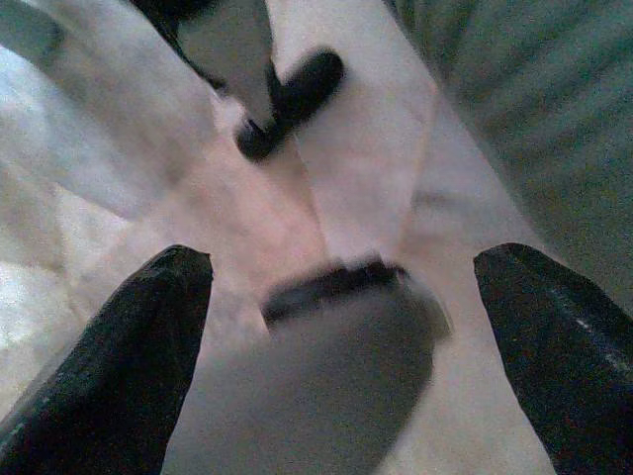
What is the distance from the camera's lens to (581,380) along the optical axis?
6.4cm

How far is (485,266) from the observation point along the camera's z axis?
9.8cm

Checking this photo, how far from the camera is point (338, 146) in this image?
2.060 feet

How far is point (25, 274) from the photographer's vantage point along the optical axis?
2.275 feet

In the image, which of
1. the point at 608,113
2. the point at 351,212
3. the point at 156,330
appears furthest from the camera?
the point at 351,212

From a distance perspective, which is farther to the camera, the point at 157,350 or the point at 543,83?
the point at 543,83

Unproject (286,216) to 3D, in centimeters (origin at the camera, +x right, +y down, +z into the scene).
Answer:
(-4.8, -2.6, 63.4)

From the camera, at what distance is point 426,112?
0.608 m

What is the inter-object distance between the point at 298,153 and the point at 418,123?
193 millimetres

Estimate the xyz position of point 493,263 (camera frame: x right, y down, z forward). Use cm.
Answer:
(4.2, 0.7, 9.4)

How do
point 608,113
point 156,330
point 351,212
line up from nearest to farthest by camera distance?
point 156,330
point 608,113
point 351,212

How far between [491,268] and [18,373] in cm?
86.1

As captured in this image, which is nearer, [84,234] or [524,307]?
[524,307]

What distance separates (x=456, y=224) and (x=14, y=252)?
0.751 m

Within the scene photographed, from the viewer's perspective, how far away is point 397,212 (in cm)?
61.1

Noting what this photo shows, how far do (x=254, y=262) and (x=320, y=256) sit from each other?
10.7 centimetres

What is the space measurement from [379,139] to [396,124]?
0.112 ft

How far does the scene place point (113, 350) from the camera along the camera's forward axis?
6.0 centimetres

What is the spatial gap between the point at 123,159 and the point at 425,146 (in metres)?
0.495

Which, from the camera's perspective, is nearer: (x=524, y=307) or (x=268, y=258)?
(x=524, y=307)

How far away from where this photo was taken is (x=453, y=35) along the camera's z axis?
0.570 feet

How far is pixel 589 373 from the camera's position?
62 millimetres

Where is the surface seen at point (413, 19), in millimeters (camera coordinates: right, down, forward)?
(49, -108, 201)
